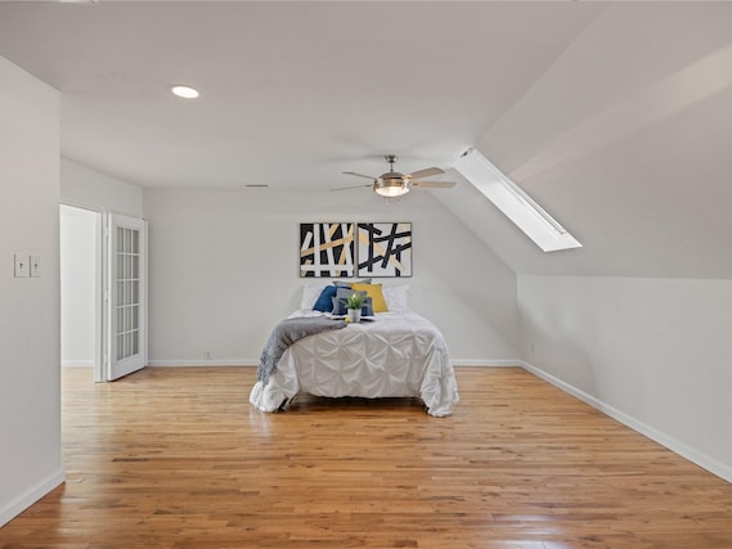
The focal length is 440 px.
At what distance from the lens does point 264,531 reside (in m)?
2.04

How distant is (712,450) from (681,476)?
27 centimetres

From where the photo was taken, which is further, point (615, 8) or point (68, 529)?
point (68, 529)

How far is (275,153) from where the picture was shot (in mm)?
4028

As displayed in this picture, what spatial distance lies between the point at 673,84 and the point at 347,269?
424 centimetres

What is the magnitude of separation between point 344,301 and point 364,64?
276cm

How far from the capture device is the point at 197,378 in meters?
5.00

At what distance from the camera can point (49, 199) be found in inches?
97.9

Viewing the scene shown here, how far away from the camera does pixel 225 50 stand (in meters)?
2.17

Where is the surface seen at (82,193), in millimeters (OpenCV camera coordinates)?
(-2884, -826, 4422)

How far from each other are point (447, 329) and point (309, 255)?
6.71 ft

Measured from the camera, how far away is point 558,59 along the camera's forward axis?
2.23 m

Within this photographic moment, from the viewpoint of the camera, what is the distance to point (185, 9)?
183cm

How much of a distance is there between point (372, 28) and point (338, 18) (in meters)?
0.17

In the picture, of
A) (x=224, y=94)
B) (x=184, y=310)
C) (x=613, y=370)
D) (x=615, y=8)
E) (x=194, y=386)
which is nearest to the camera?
(x=615, y=8)

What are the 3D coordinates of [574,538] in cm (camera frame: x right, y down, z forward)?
(95, 120, 201)

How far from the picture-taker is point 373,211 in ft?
18.9

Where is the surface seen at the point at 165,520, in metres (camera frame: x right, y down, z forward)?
(-0.98, 1.20, 2.13)

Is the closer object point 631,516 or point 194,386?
point 631,516

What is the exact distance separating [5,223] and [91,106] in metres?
1.11

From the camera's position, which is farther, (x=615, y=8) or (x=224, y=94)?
(x=224, y=94)

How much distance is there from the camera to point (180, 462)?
2793mm

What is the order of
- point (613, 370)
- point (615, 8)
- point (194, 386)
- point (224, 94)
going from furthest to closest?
point (194, 386) > point (613, 370) > point (224, 94) > point (615, 8)
